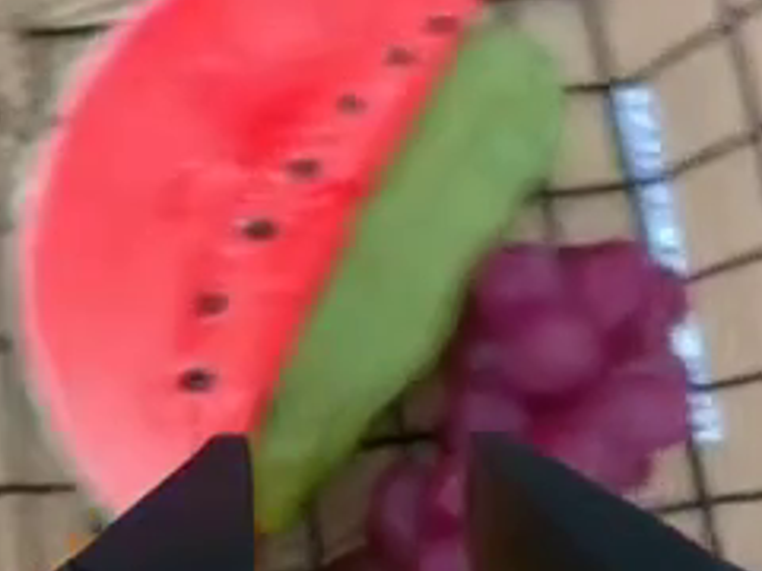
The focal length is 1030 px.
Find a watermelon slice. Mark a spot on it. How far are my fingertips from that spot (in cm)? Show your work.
Where the fingertips would meet: pixel (358, 482), depth ~ 11.0 cm
Watermelon slice: pixel (249, 90), depth ~ 21.2 cm
Ahead = object depth - fingertip depth = 21.2 - 11.0 = 10.2 cm
Right of the fingertips ~ -1.3 cm
Down from the fingertips ~ -6.3 cm
Straight-line distance = sqrt(ahead**2 + right**2 + down**2) = sqrt(10.2**2 + (-1.3)**2 + (-6.3)**2) = 12.1 cm
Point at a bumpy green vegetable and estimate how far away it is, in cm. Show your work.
Pixel: (468, 166)
Edge pixels: (343, 252), (455, 318)
Size in pixels = sqrt((455 - 343)**2 + (318 - 252)**2) = 130 px
Physical size ~ 2.8 cm
Distance from the camera = focal length * physical size / size in pixels = 1030 * 2.8 / 130 = 22.2 cm
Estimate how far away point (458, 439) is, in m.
0.211
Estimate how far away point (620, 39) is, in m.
0.286
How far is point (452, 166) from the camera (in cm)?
22.2
